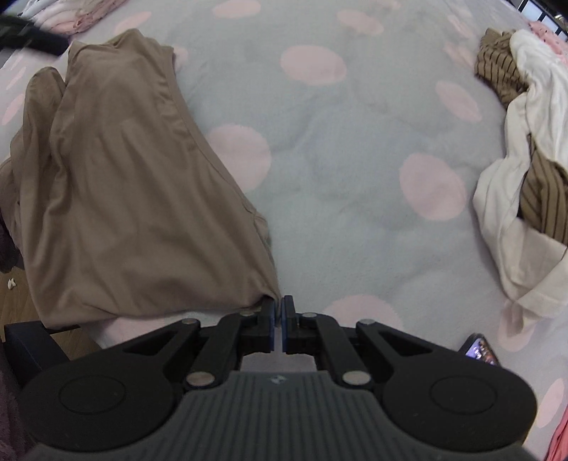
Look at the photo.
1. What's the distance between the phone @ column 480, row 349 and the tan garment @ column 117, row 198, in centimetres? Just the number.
33.1
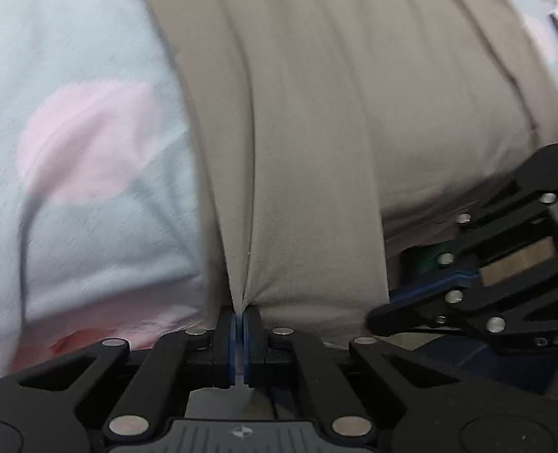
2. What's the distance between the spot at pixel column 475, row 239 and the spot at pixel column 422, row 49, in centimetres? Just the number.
15.0
